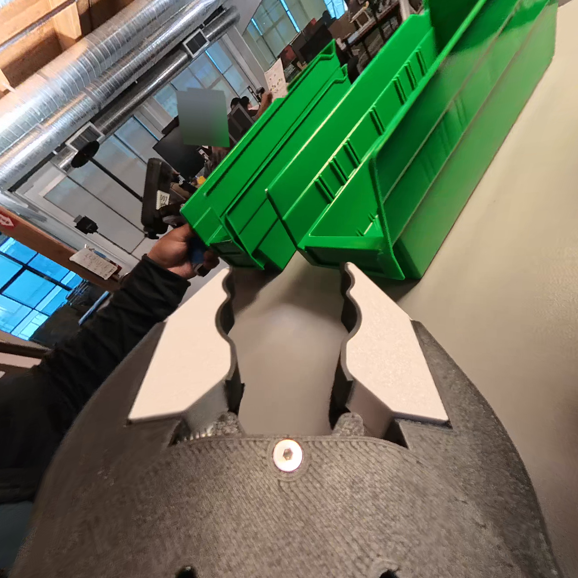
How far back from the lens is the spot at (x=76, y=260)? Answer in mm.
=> From the viewpoint of this photo, the spot at (x=76, y=260) is 2158 mm away.
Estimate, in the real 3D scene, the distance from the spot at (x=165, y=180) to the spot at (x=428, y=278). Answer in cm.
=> The real-world distance between the spot at (x=165, y=180) and the spot at (x=428, y=278) is approximately 43.2 cm.
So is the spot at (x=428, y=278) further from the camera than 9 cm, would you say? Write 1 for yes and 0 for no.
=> 1
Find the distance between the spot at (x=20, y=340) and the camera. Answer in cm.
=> The spot at (x=20, y=340) appears at a camera distance of 305.2 cm.
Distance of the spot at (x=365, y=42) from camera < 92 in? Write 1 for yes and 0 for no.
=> 0
